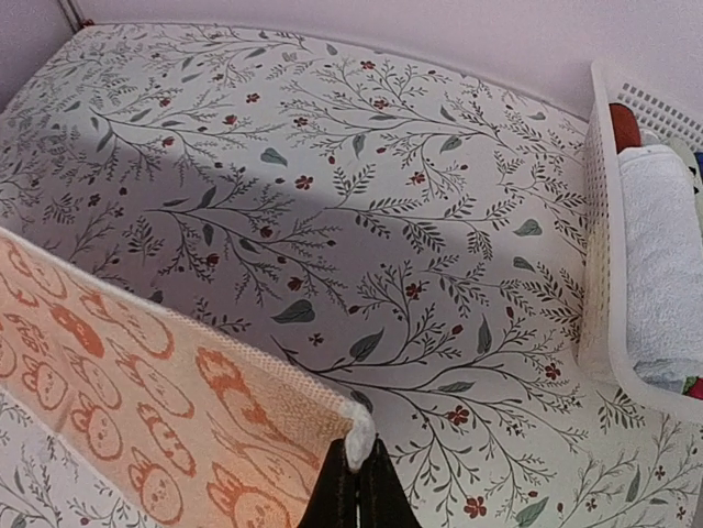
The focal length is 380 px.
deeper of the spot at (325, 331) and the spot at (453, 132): the spot at (453, 132)
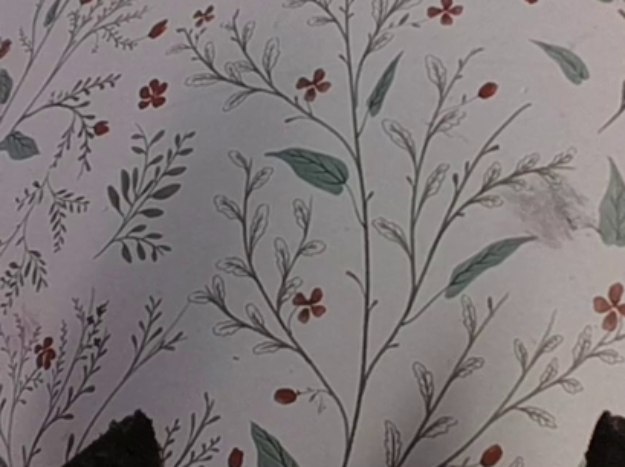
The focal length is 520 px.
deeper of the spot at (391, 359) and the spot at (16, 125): the spot at (16, 125)
